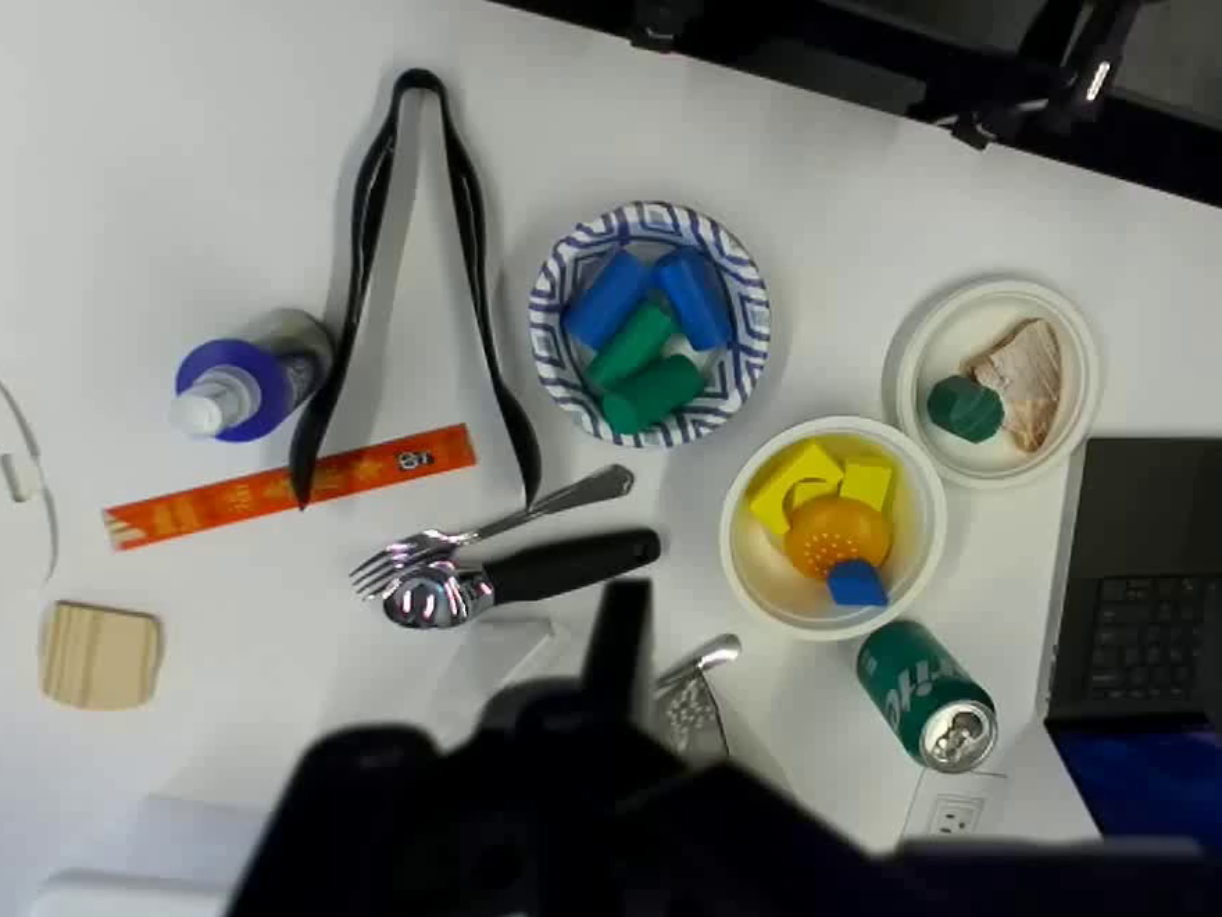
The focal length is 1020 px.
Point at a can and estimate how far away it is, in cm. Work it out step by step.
Position in the image: (926, 698)
Opposite edges: (892, 730), (961, 666)
Apparent size = √((961 - 892)² + (730 - 666)²) = 94 px
Real size ≈ 6.3 cm
Depth = focal length × real size / apparent size = 1020 × 6.3 / 94 = 68.4 cm
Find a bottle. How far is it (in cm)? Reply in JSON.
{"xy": [265, 373], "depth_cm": 49.8}
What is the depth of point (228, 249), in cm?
60.5
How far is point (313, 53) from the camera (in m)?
0.585
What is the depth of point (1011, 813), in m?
0.836
